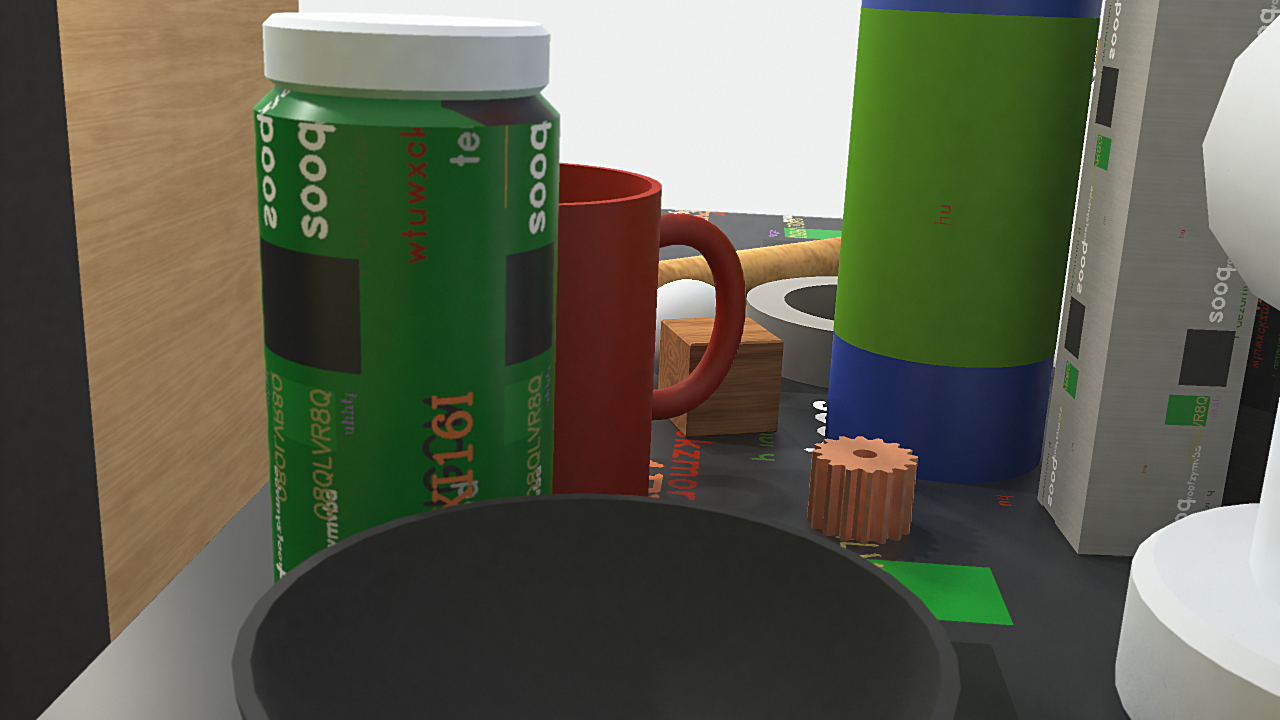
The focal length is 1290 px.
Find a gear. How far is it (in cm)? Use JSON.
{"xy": [862, 489], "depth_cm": 37.4}
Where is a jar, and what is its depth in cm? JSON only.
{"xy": [404, 268], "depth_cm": 26.9}
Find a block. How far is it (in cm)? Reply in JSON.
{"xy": [742, 386], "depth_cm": 45.9}
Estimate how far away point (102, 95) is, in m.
1.462
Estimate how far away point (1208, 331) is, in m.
0.355
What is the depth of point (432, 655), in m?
0.269
